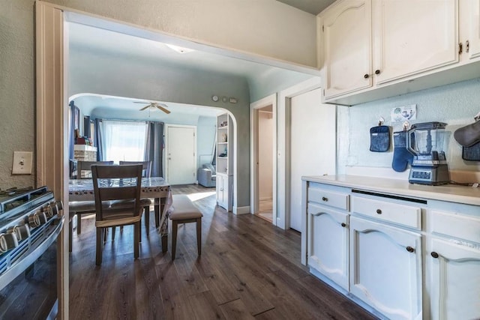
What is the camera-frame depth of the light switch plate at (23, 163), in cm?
107.9
